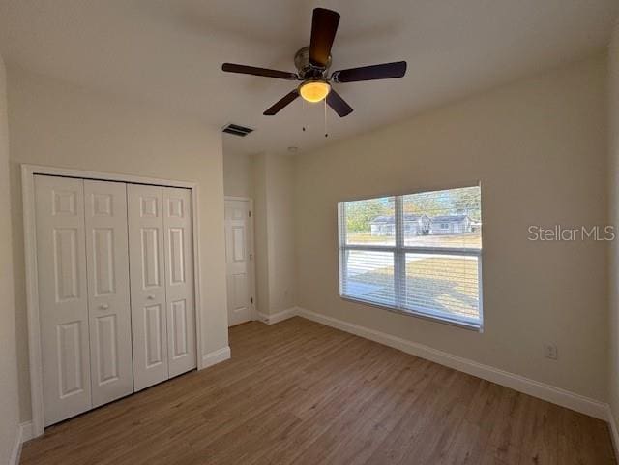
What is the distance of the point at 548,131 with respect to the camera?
6.87 feet

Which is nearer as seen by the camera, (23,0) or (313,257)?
(23,0)

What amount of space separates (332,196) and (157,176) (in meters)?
2.26

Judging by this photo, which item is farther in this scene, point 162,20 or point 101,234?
point 101,234

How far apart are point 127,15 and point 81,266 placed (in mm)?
1867

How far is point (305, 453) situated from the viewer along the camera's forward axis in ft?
5.57

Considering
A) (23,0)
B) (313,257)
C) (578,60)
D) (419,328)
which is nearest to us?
(23,0)

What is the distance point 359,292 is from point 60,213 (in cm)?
325

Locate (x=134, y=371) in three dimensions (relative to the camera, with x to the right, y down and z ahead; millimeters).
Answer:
(-1631, 1297, 2365)

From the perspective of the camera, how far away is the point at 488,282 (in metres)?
2.42

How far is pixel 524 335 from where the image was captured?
2.24m

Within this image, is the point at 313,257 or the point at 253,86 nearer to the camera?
the point at 253,86

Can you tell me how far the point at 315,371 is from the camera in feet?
8.77

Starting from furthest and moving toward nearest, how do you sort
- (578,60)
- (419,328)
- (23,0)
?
(419,328), (578,60), (23,0)

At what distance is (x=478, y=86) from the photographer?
2279mm

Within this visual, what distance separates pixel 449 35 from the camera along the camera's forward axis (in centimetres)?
164

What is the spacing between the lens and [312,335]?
356cm

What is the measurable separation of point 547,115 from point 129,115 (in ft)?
12.0

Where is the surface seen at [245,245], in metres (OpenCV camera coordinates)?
(-1.07, 0.22, 4.23)

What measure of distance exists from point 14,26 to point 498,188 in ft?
12.0

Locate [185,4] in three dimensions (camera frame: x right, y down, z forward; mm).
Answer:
(-681, -1249, 1388)

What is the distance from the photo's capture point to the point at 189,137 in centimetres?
273

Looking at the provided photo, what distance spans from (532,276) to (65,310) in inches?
154
